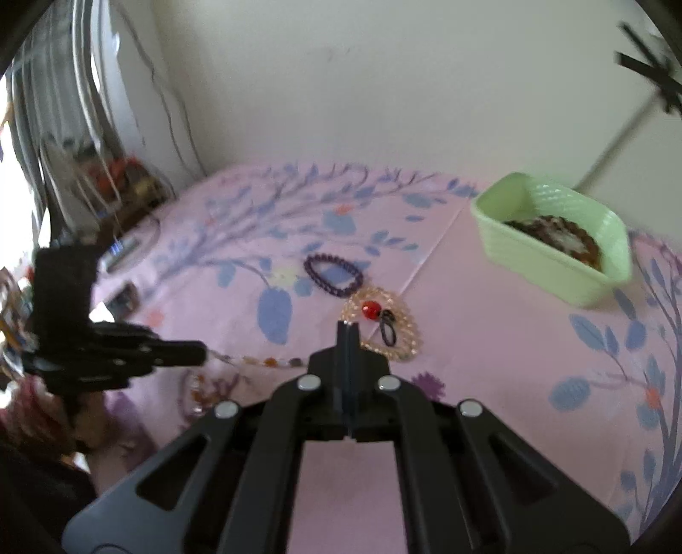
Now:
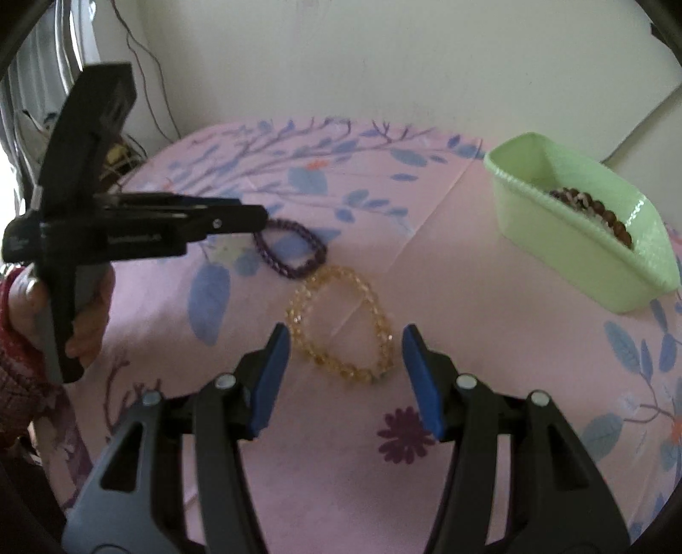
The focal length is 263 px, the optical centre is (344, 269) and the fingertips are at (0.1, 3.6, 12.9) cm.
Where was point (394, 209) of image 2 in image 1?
[408, 245]
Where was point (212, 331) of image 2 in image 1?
[281, 337]
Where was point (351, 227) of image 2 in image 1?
[377, 259]
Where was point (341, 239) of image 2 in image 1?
[372, 268]
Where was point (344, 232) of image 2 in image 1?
[373, 262]
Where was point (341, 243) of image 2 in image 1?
[372, 271]
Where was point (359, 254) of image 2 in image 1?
[385, 278]
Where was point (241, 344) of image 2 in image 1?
[307, 345]
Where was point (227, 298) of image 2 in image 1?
[290, 312]
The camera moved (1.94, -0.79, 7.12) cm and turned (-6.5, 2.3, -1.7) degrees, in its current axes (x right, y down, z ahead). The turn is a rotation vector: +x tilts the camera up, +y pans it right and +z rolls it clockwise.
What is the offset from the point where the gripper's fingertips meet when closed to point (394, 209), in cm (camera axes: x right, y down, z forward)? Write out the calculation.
Same point in image 1: (408, 245)
Lens distortion: small
Without the rotation = (408, 245) rotated by (6.5, -2.3, 1.7) degrees = (399, 217)
Disparity in y = 217 - 209 = 8 px, too small to triangulate
Depth by eye ≈ 20.1 cm
Right of the camera ≈ 4.0 cm
Down from the camera ≈ -4.8 cm
Offset = (right, down, depth) - fingertips = (4.0, -4.8, 20.1) - (0.1, 3.6, 12.9) = (3.9, -8.4, 7.2) cm
Would closing now pinch that exact spot? no
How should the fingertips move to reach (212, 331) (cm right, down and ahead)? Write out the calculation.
Same point in image 1: (281, 337)
Lens distortion: too large to triangulate
Depth by eye ≈ 14.5 cm
Right of the camera ≈ -8.2 cm
Down from the camera ≈ 3.8 cm
Offset = (right, down, depth) - fingertips = (-8.2, 3.8, 14.5) - (0.1, 3.6, 12.9) = (-8.3, 0.2, 1.6) cm
Would closing now pinch that exact spot? no
